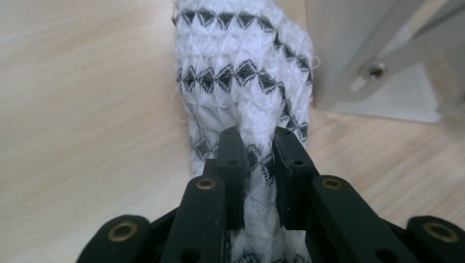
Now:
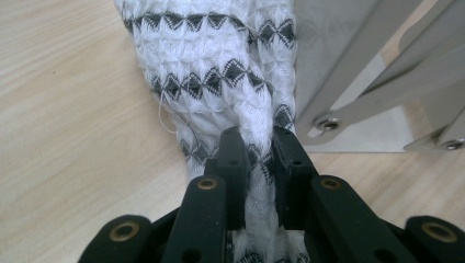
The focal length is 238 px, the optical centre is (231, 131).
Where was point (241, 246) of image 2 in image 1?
moved
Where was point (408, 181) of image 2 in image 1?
[434, 149]
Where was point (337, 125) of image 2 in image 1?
[381, 73]
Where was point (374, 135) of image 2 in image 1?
[404, 107]
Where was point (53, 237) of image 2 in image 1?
[113, 150]
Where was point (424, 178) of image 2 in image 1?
[450, 148]
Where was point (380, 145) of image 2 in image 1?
[409, 115]
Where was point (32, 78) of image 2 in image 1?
[99, 21]
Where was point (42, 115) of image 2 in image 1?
[106, 52]
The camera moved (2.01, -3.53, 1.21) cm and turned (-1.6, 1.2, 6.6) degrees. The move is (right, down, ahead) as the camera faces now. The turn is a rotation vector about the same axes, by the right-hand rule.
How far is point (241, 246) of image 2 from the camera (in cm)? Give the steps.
Match in image 1: it moved, so can't triangulate
Depth ≈ 8.1 cm
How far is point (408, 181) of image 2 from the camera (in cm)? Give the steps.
Match in image 1: (434, 149)
Lens distortion: small
With the camera's turn undone = (434, 149) rotated by (1.6, -1.2, -6.6) degrees = (426, 119)
Parallax in y = 119 − 181 = -62 px
Pixels from centre = 119 − 131 = -12 px
Depth = (focal length × move down − pixels from centre × move ahead) / parallax = (238 × (-3.53) − (-12) × 1.21) / (-62) = (-840.14 − (-14.52)) / (-62) = -825.62 / (-62) = 13.3 cm
